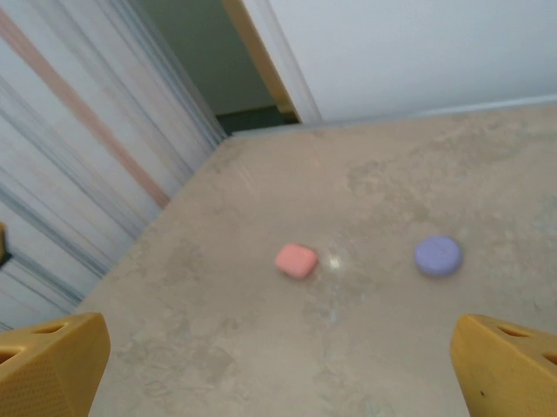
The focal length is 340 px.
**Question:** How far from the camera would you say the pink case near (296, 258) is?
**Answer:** 0.476 meters

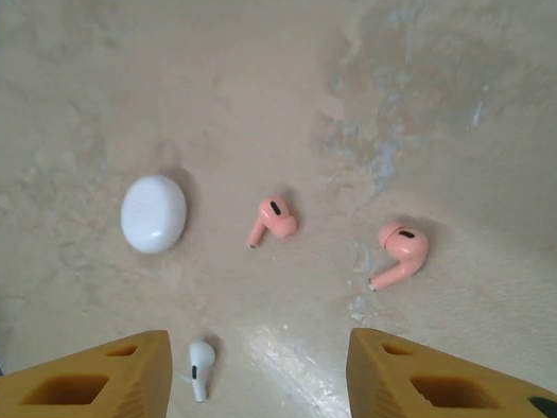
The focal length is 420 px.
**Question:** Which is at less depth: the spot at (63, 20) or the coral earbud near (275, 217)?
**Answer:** The coral earbud near (275, 217)

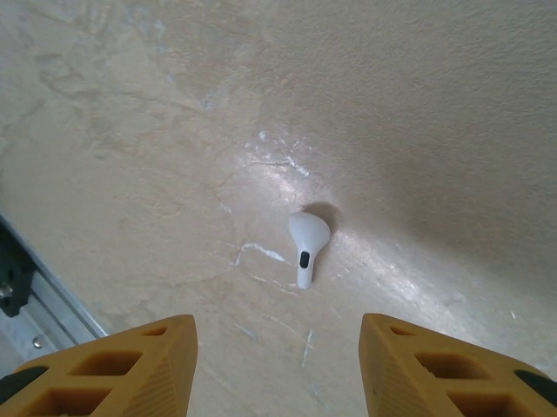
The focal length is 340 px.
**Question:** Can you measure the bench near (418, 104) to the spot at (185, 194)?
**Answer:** 0.107 meters

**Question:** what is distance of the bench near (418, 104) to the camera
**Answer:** 0.105 meters

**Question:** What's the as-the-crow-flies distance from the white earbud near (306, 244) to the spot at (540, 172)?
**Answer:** 0.072 meters

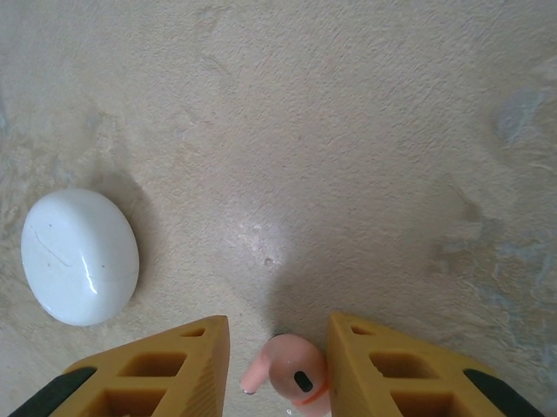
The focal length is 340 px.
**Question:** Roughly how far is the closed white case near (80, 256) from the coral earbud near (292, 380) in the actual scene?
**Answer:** 0.077 meters

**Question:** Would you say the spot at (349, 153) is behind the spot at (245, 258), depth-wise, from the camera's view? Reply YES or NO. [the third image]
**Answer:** NO

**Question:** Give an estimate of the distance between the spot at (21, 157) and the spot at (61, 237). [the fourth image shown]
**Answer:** 0.069 meters

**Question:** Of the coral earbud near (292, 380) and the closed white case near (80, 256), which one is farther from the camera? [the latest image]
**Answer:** The closed white case

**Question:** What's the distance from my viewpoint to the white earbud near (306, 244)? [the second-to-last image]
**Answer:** 0.122 meters

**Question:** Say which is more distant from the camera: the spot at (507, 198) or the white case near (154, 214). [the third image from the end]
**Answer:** The white case near (154, 214)

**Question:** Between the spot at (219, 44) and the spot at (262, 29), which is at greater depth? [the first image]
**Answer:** The spot at (219, 44)

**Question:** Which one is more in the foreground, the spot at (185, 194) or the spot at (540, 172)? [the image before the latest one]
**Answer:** The spot at (540, 172)

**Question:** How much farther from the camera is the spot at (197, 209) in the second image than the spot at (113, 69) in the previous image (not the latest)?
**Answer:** 0.096 meters

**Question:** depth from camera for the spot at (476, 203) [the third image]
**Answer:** 0.105 meters

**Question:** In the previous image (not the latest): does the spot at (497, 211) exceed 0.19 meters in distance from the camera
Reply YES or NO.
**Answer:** NO

